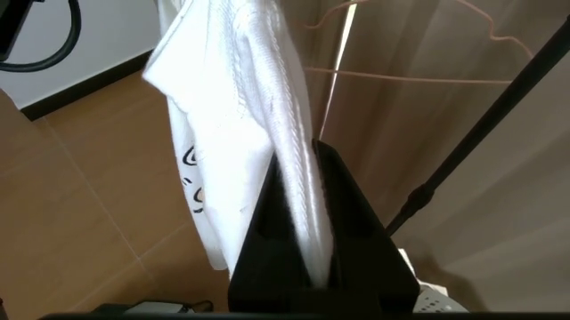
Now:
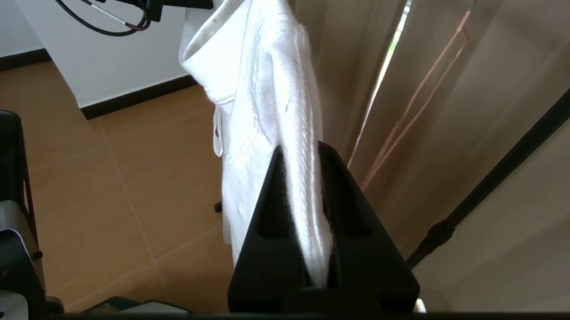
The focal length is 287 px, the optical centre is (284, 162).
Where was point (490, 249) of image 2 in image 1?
[463, 198]
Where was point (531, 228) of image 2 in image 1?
[499, 174]
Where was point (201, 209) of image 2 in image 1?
[178, 198]
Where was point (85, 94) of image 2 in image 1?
[21, 93]
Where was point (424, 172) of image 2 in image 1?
[396, 132]
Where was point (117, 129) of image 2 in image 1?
[68, 127]
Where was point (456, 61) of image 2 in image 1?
[419, 18]
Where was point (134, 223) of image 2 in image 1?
[108, 224]
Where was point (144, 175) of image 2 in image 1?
[110, 172]
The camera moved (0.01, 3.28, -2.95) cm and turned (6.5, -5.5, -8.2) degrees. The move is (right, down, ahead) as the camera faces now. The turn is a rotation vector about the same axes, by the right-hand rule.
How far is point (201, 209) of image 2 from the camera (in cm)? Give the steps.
Match in image 1: (178, 198)
Lens distortion: small
With the camera's turn undone = (178, 198) rotated by (-6.5, 5.5, 8.2) degrees = (200, 216)
Shift in y = 216 - 209 = 7 px, too small to triangulate
Estimated depth ~ 145.6 cm
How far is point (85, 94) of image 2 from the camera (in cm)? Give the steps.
Match in image 1: (21, 93)
Lens distortion: too large to triangulate
Estimated depth ~ 168.5 cm
